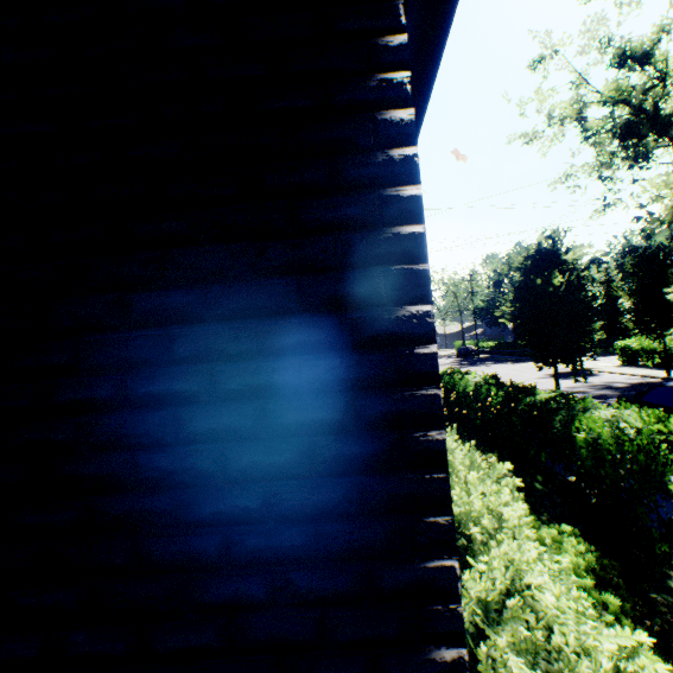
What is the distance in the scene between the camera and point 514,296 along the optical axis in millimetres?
13180

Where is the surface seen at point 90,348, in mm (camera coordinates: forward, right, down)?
(1137, -720, 33)

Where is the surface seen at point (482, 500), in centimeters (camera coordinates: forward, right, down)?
(270, 103, 115)

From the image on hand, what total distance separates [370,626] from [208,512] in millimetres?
549

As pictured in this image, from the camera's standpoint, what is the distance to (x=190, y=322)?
1.12 meters

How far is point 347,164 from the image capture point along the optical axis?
3.63 feet

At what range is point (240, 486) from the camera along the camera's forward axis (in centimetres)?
110

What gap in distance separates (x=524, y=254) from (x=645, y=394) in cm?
621

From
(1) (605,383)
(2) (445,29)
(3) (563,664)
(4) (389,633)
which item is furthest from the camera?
(1) (605,383)

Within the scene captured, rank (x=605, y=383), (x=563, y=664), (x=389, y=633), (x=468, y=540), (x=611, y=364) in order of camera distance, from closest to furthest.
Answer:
(x=389, y=633)
(x=563, y=664)
(x=468, y=540)
(x=605, y=383)
(x=611, y=364)

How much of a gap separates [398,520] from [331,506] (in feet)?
0.62

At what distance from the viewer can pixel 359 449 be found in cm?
109

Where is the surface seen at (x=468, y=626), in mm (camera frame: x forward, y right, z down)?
(1986, 677, 1481)

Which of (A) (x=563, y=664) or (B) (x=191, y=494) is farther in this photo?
(A) (x=563, y=664)

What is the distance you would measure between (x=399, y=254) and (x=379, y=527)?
0.78 meters

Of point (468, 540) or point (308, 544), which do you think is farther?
point (468, 540)

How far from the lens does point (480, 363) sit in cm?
4101

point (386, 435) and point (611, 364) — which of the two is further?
point (611, 364)

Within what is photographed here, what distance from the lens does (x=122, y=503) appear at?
1122mm

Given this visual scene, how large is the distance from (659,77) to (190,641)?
30.7 m

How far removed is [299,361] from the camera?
43.4 inches

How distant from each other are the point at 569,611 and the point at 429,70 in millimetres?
3065

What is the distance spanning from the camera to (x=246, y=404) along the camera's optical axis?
1.11 metres
